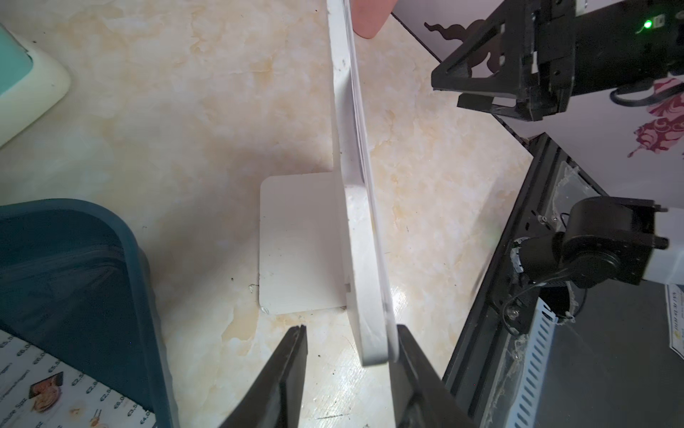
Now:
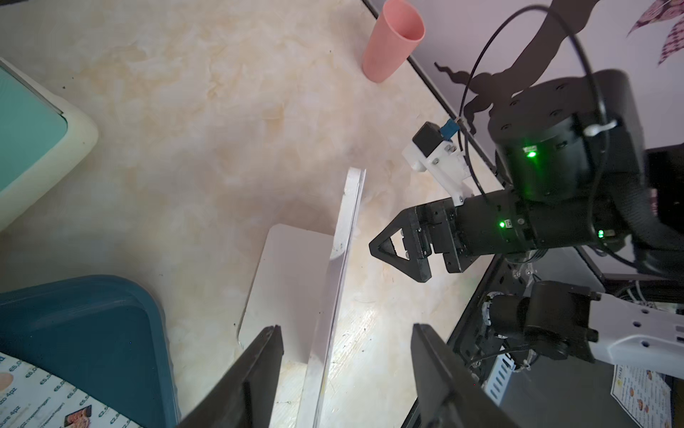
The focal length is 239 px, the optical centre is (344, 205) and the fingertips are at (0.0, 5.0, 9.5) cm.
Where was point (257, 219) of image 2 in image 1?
[251, 168]
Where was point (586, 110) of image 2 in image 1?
out of view
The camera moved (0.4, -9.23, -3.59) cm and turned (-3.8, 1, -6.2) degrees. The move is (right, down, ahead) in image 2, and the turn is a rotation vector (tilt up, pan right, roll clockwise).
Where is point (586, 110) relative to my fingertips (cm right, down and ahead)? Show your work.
Same point in image 1: out of view, so can't triangulate
Depth by eye ≈ 14.3 cm
Right of the camera ≈ 14.6 cm
Down from the camera ≈ -5.3 cm
From the fingertips = (right, down, depth) - fingertips = (14.6, -5.3, 14.3) - (0.0, 5.0, 9.5) = (14.6, -10.3, 4.8) cm
Between the fingers? no
